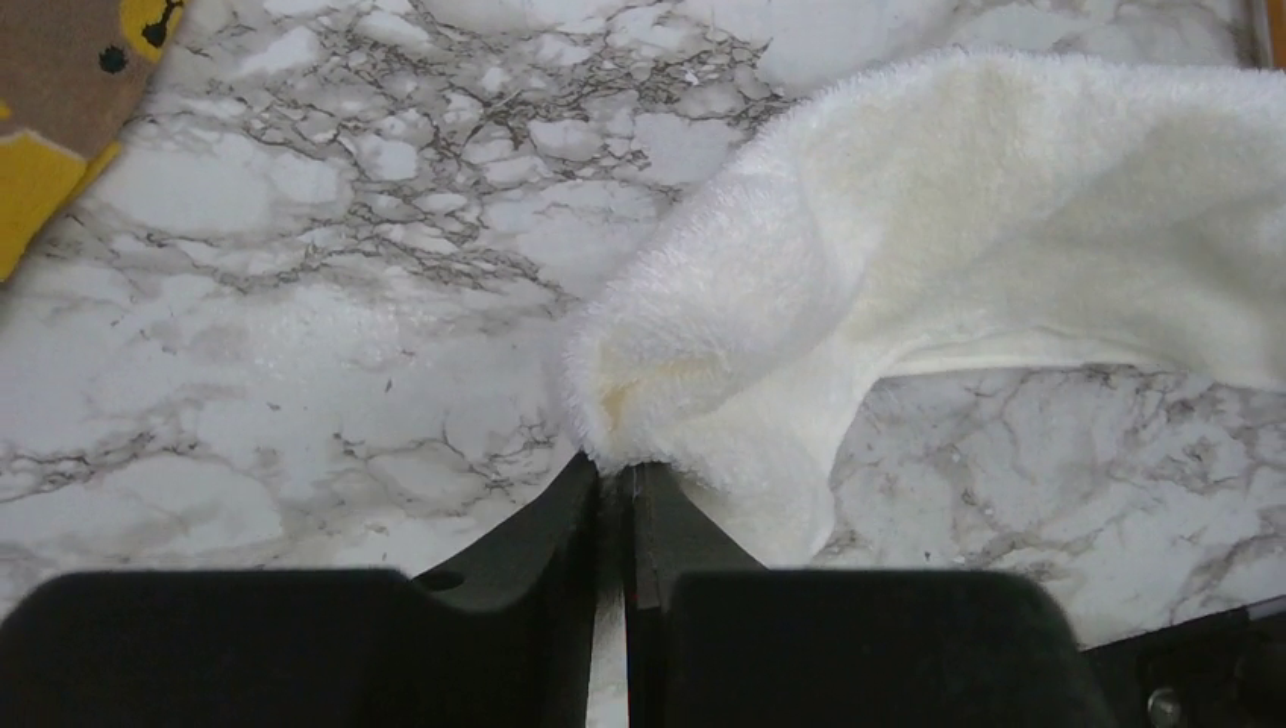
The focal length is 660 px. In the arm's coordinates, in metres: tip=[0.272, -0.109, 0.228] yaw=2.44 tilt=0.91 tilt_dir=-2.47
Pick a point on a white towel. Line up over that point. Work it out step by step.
White towel: at (1006, 208)
Going straight down, the gripper lands at: (532, 410)
Error right in the picture ≈ 0.121 m
Error up in the picture ≈ 0.067 m
Picture right, in the arm's axes = (cos(yaw), sin(yaw)) = (cos(2.44), sin(2.44)) = (-0.764, 0.645)
Picture up, in the arm's axes = (-sin(yaw), cos(yaw)) = (-0.645, -0.764)
Move = error right × picture right + error up × picture up = 0.121 × (-0.764, 0.645) + 0.067 × (-0.645, -0.764) = (-0.136, 0.027) m
Target = tip + move = (0.272, -0.109) + (-0.136, 0.027) = (0.136, -0.082) m
Distance to move = √((-0.136)² + 0.027²) = 0.139 m
Lined up before the move (within 0.02 m)? 0.139 ≥ 0.02, so no
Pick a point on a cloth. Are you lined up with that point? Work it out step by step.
Cloth: at (82, 46)
Going straight down, the gripper lands at: (532, 410)
Error right in the picture ≈ -0.201 m
Error up in the picture ≈ 0.167 m
Picture right, in the arm's axes = (cos(yaw), sin(yaw)) = (cos(2.44), sin(2.44)) = (-0.764, 0.645)
Picture up, in the arm's axes = (-sin(yaw), cos(yaw)) = (-0.645, -0.764)
Move = error right × picture right + error up × picture up = -0.201 × (-0.764, 0.645) + 0.167 × (-0.645, -0.764) = (0.046, -0.257) m
Target = tip + move = (0.272, -0.109) + (0.046, -0.257) = (0.318, -0.366) m
Distance to move = √(0.046² + (-0.257)²) = 0.261 m
Lined up (within 0.02 m)? 0.261 ≥ 0.02, so no
